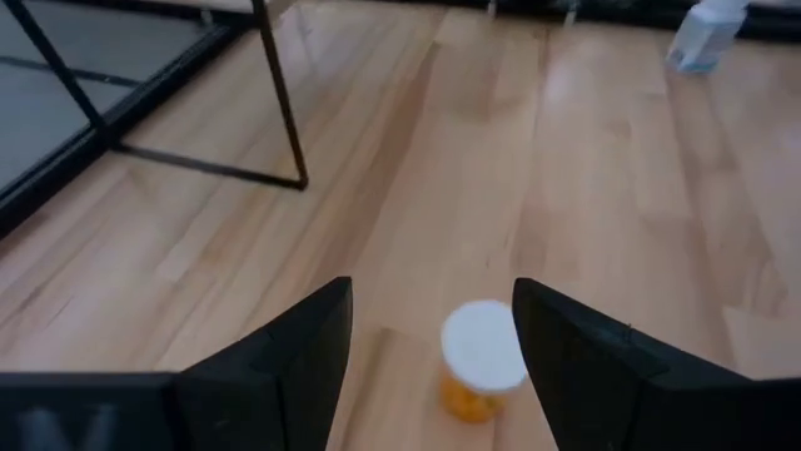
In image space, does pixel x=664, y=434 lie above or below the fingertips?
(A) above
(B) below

B

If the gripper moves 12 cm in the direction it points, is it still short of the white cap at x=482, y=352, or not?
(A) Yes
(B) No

B

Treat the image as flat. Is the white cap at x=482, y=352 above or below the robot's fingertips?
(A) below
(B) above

A

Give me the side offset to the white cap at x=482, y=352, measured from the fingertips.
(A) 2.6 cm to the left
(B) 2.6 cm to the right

B

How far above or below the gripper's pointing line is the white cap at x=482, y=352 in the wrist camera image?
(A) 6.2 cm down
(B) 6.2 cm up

A

